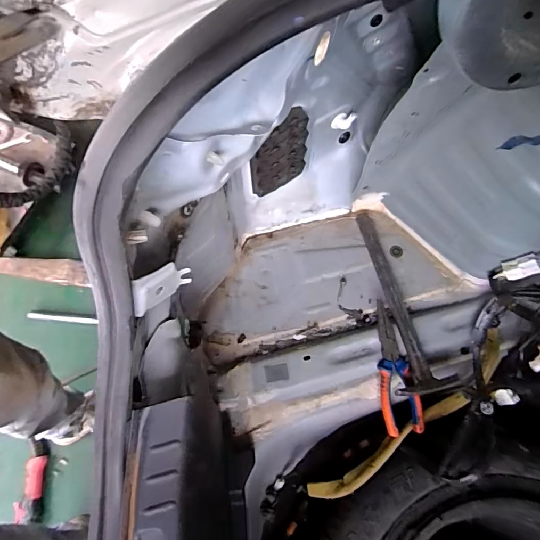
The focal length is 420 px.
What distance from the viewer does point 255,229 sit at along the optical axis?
0.736 meters

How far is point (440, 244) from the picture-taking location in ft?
2.249

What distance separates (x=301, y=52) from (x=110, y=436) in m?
0.375

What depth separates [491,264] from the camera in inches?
24.89

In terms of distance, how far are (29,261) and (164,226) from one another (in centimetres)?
103.4

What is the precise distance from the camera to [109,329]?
0.349 metres

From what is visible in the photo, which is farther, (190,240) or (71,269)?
(71,269)

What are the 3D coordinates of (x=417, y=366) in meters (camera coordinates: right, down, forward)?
(0.224, 0.146, 0.629)

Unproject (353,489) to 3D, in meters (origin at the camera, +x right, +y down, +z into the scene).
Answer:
(0.120, 0.316, 0.597)

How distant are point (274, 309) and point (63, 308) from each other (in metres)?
0.786

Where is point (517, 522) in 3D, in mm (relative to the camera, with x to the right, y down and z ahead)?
(375, 382, 628)

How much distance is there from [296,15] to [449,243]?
553mm

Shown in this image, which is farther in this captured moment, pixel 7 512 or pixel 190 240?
pixel 7 512

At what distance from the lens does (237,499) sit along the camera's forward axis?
0.577 meters

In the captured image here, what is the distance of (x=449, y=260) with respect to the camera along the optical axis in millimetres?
695

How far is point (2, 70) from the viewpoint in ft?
0.742

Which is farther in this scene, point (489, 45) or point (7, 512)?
point (7, 512)

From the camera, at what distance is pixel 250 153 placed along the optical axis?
1.211 feet

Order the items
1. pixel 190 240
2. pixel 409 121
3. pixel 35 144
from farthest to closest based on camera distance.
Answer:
1. pixel 35 144
2. pixel 409 121
3. pixel 190 240

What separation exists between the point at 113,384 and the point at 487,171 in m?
0.517

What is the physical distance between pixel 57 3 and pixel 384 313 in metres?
0.583

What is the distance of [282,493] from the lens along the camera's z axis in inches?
26.88

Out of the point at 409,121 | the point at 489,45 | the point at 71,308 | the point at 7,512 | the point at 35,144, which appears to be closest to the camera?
the point at 489,45
